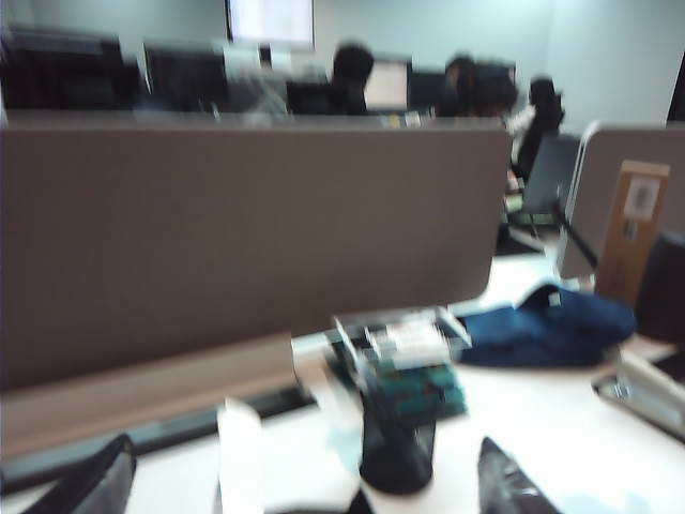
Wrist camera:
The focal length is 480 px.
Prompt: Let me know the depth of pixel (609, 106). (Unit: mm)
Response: Approximately 4681mm

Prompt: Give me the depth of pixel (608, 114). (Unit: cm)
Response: Approximately 470.0cm

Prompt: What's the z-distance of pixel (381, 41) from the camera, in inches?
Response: Approximately 175.8in

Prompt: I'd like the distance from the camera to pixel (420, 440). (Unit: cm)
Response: Approximately 52.0cm

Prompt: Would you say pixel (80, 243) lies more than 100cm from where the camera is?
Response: No

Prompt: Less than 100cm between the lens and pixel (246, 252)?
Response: Yes

